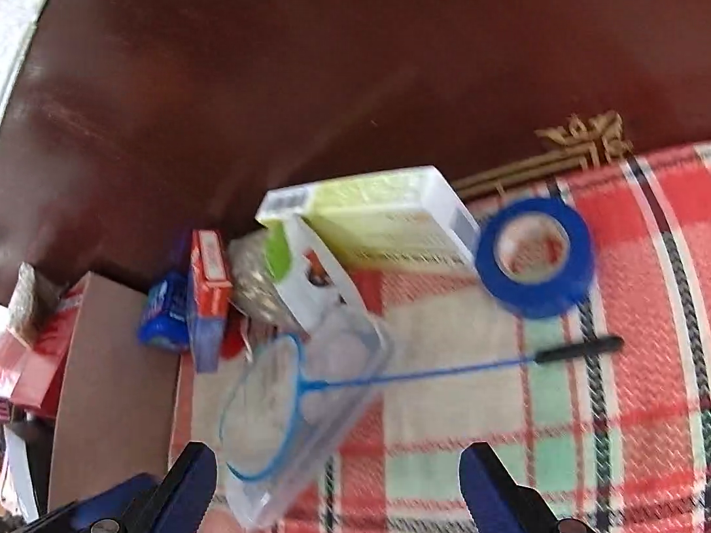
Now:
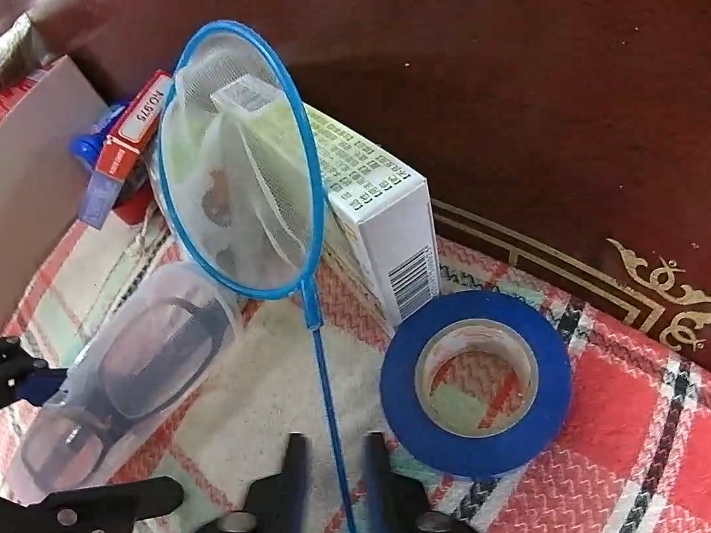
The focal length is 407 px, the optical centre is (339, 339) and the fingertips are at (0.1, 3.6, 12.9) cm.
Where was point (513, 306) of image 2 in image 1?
[522, 205]
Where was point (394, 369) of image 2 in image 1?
[491, 279]
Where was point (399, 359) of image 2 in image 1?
[489, 272]
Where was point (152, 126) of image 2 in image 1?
[224, 264]
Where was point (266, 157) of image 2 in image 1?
[337, 222]
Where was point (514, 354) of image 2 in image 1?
[541, 228]
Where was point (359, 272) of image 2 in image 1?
[436, 242]
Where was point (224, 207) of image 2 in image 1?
[323, 273]
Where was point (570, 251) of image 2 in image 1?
[526, 156]
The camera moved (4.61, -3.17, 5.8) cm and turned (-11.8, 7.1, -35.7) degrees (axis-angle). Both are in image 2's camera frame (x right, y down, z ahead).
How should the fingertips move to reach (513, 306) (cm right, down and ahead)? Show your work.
Match in image 1: (522, 205)
Lens distortion: large, but it mostly cancels out here
Without the rotation = (522, 205) rotated by (11.8, -7.1, 35.7) degrees = (544, 244)
Parallax in y = 244 - 306 = -62 px
Pixels from centre = 244 - 339 = -95 px
Depth = (focal length · move down - pixels from centre · move ahead) / parallax = (407 · (-3.17) - (-95) · 5.8) / (-62) = (-1290.19 - (-551)) / (-62) = -739.19 / (-62) = 11.9 cm
Right of the camera ≈ 5.4 cm
Down from the camera ≈ -1.0 cm
From the fingertips = (right, down, depth) - fingertips = (5.4, -1.0, 11.9) - (0.1, 3.6, 12.9) = (5.3, -4.6, -1.0) cm
If I closed now, would that point be between the fingertips? no
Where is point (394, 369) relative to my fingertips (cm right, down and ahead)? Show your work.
Match in image 1: (491, 279)
Lens distortion: small
Without the rotation = (491, 279) rotated by (11.8, -7.1, 35.7) degrees = (473, 285)
Parallax in y = 285 - 369 = -84 px
Pixels from centre = 285 - 339 = -54 px
Depth = (focal length · move down - pixels from centre · move ahead) / parallax = (407 · (-3.17) - (-54) · 5.8) / (-84) = (-1290.19 - (-313.2)) / (-84) = -976.99 / (-84) = 11.6 cm
Right of the camera = (x - centre x) · depth / focal length = (394 - 339) · 11.6 / 407 = 1.6 cm
Down from the camera = (y - centre y) · depth / focal length = (369 - 339) · 11.6 / 407 = 0.9 cm
From the fingertips = (right, down, depth) - fingertips = (1.6, 0.9, 11.6) - (0.1, 3.6, 12.9) = (1.5, -2.7, -1.3) cm
If I closed now, would that point be between the fingertips? no
